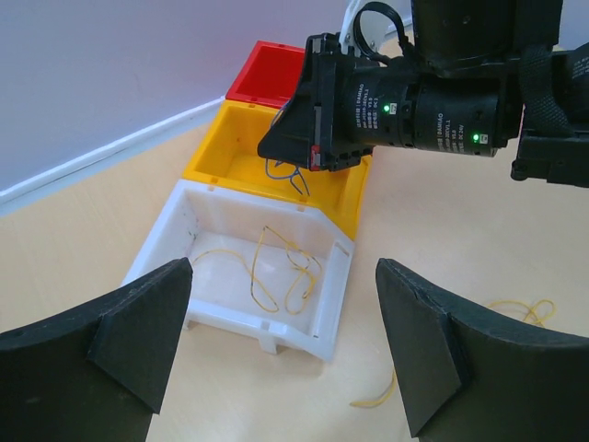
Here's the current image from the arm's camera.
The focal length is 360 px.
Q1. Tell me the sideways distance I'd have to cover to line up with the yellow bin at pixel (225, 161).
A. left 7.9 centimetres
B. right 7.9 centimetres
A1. A

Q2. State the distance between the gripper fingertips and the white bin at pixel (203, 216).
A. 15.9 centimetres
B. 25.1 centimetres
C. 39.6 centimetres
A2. B

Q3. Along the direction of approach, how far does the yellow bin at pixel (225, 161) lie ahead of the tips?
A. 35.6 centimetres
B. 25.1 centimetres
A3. B

